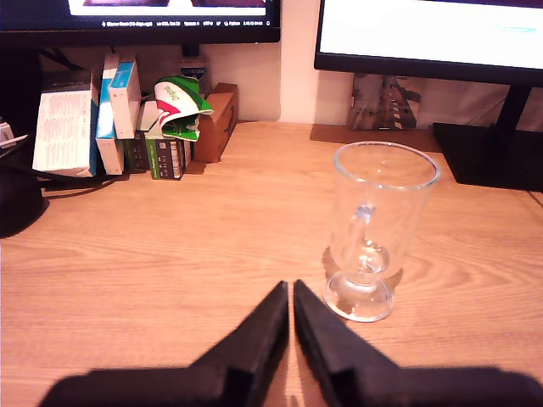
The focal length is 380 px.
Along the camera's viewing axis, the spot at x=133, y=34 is 42.4 centimetres out.
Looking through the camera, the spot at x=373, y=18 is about 40.9 centimetres away.
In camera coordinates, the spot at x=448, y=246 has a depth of 35.2 centimetres.
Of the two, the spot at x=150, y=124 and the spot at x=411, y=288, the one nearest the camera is the spot at x=411, y=288.
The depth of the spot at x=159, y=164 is 41.8 centimetres.
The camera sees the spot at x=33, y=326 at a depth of 25.6 centimetres.
